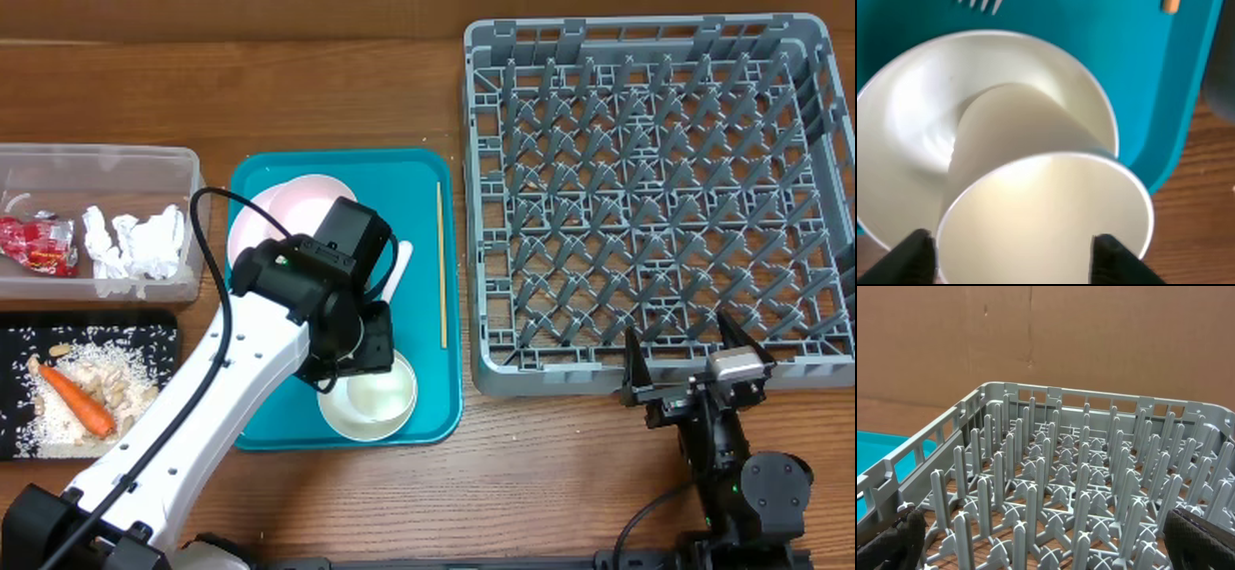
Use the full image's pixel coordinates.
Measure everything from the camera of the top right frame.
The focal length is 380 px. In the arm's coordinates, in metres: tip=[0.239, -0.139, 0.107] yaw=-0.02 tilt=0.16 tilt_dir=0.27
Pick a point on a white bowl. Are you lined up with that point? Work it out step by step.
White bowl: at (897, 125)
Spot straight below the gripper: (981, 93)
Error right in the picture ≈ -0.041 m
Error up in the picture ≈ -0.007 m
Picture right, in the arm's axes = (cos(yaw), sin(yaw)) = (cos(-0.02), sin(-0.02)) = (1.000, -0.020)
Picture up, in the arm's axes = (-sin(yaw), cos(yaw)) = (0.020, 1.000)
Move = error right × picture right + error up × picture up = -0.041 × (1.000, -0.020) + (-0.007) × (0.020, 1.000) = (-0.041, -0.006) m
Target = tip + move = (0.239, -0.139) + (-0.041, -0.006) = (0.198, -0.145) m
Length of the move = √((-0.041)² + (-0.006)²) = 0.041 m
Lined up (within 0.02 m)? 0.041 ≥ 0.02, so no
